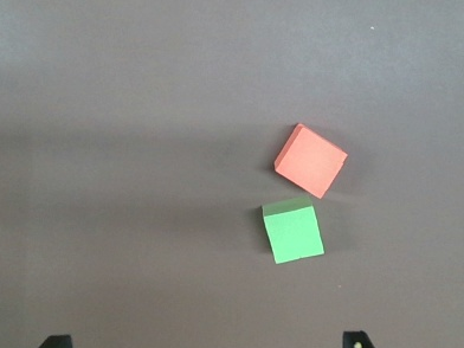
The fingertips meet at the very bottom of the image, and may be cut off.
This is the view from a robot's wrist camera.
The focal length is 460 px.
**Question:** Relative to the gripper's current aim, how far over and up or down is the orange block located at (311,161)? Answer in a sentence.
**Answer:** The alignment correction needed for the orange block located at (311,161) in the gripper frame is 3.8 inches right and 1.2 inches up.

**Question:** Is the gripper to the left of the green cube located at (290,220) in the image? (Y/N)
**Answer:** Y.

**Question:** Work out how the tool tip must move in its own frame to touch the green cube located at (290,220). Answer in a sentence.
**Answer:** Using the gripper's own axes, the move from the fingertips to the green cube located at (290,220) is 2.9 inches right, 1.5 inches down and 14.3 inches forward.

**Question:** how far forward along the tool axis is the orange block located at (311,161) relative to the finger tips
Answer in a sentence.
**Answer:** The along-axis distance from the fingertips to the orange block located at (311,161) works out to 14.0 inches.

